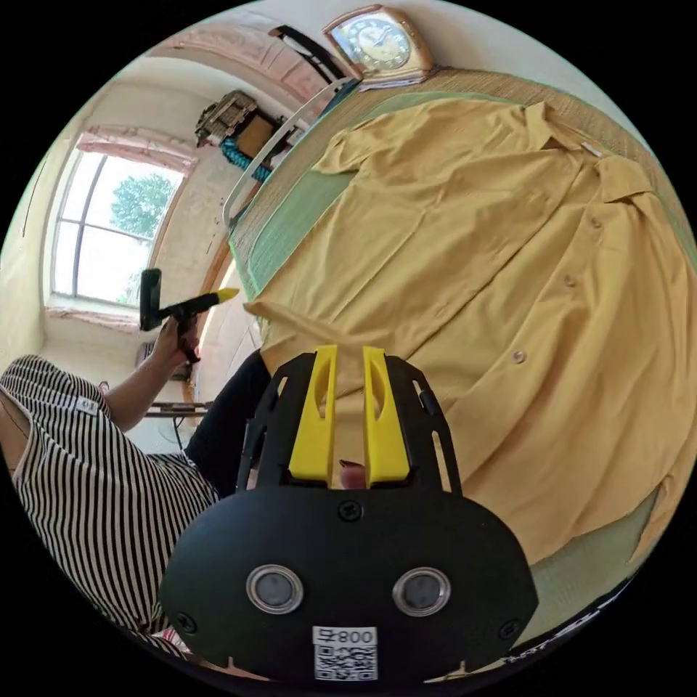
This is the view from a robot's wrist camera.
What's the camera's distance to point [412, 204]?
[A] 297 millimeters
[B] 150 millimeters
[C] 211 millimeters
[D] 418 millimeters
C
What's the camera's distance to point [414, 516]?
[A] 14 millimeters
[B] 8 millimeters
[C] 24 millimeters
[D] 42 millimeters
D
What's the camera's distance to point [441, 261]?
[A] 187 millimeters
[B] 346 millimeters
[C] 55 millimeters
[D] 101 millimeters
A
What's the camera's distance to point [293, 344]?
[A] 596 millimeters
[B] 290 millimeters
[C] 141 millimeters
B
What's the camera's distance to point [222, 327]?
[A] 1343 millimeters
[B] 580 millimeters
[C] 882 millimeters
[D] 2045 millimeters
D
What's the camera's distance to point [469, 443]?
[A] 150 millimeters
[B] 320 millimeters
A
